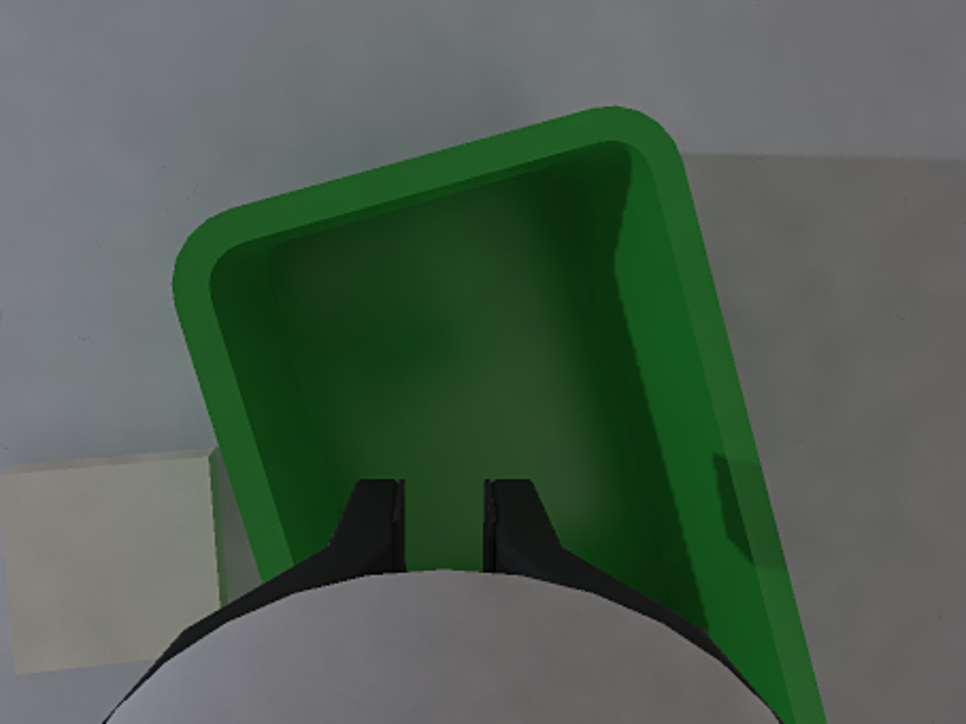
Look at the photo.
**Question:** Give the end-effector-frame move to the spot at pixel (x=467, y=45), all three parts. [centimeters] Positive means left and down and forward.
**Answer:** -0.7, -10.5, 11.9

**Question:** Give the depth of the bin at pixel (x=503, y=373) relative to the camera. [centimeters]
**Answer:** 23.5

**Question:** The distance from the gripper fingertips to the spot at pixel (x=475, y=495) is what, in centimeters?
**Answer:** 10.9

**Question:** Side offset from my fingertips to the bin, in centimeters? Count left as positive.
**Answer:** -1.9

